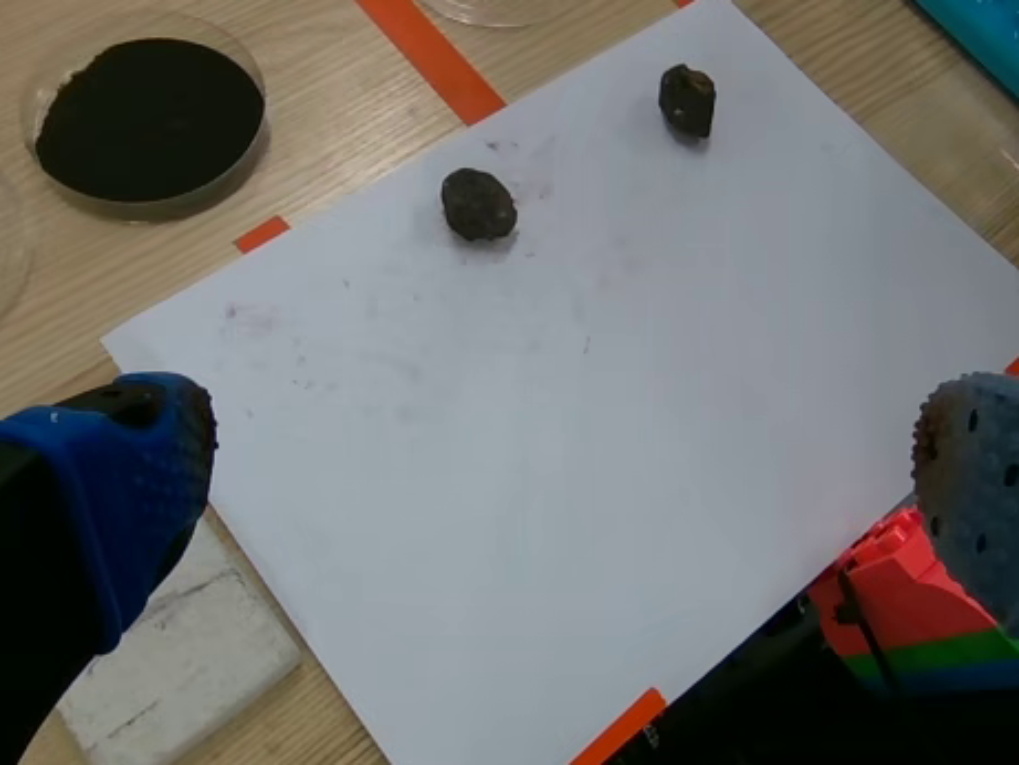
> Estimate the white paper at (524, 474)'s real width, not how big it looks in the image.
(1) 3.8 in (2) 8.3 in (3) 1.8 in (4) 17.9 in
2
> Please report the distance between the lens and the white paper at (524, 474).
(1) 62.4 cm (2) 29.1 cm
2
